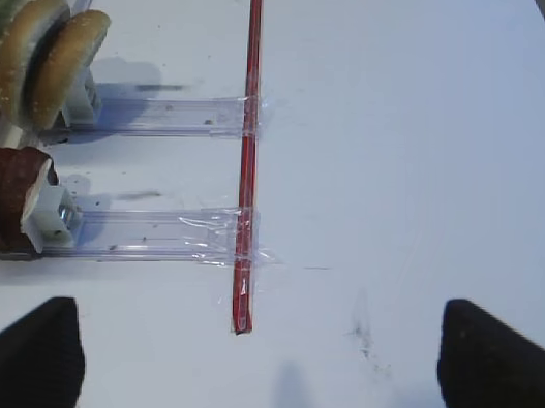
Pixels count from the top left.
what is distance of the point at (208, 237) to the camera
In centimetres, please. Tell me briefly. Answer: Measured from the camera, the point at (208, 237) is 33.2 centimetres away.
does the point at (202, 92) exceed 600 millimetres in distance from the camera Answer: nope
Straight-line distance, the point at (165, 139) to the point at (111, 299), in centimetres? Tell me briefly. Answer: Measured point to point, the point at (165, 139) and the point at (111, 299) are 13.1 centimetres apart.
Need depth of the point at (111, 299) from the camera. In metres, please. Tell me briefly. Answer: From where the picture was taken, the point at (111, 299) is about 0.306 metres away.
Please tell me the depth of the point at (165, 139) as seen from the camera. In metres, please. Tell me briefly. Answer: The range from the camera to the point at (165, 139) is 0.381 metres.
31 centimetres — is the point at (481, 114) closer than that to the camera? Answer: nope
